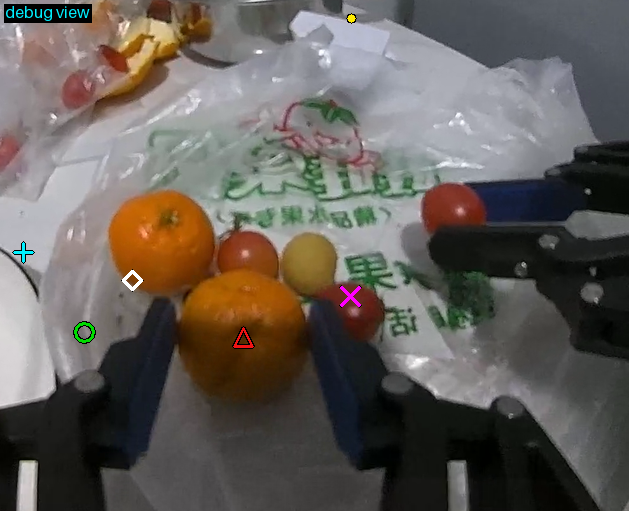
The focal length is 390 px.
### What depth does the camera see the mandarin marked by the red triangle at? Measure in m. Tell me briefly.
The mandarin marked by the red triangle sits about 0.112 metres away.

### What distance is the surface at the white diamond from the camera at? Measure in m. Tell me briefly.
The camera is 0.138 metres from the surface at the white diamond.

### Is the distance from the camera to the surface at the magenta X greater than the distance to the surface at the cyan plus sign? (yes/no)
No.

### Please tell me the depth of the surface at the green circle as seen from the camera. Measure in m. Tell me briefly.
Maybe 0.106 metres.

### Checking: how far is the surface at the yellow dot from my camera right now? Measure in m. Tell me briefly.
About 0.381 metres from the camera.

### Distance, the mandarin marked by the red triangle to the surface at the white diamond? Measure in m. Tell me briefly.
roughly 0.057 metres

